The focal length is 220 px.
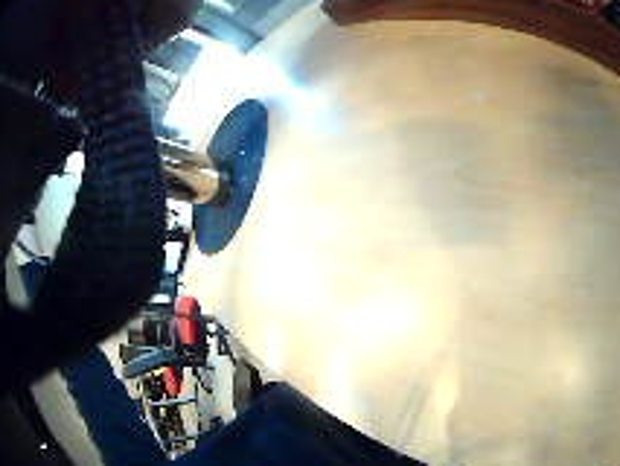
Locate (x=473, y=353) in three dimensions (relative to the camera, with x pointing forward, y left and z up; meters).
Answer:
(0.111, -0.101, -0.078)

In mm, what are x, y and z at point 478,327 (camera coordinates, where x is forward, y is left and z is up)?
(112, -103, -60)

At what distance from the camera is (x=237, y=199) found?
0.375m

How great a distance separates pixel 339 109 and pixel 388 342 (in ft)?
0.764

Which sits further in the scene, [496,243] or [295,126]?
[295,126]

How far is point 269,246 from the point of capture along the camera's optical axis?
28.1 centimetres

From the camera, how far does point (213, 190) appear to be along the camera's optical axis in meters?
0.410

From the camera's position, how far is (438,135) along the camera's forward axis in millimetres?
146

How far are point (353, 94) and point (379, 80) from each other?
3.3 cm

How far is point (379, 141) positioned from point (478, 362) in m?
0.187

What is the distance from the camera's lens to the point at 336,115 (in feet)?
0.746

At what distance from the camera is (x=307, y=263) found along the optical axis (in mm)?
229

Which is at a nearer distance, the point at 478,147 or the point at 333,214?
the point at 478,147

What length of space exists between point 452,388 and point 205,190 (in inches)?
17.77

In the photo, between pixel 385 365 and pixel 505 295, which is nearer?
pixel 505 295

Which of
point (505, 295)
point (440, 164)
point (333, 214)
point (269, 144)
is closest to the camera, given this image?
point (505, 295)

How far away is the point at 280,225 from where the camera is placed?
0.270 metres

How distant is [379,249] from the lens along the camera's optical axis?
0.172 meters

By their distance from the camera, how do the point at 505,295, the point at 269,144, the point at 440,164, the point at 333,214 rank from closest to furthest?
the point at 505,295, the point at 440,164, the point at 333,214, the point at 269,144

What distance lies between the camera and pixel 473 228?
0.406 feet

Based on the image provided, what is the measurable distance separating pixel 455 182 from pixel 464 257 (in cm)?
5.2

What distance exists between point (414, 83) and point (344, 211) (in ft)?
0.441

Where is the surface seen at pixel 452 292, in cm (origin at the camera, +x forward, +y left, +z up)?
(12.8, -9.2, -4.0)
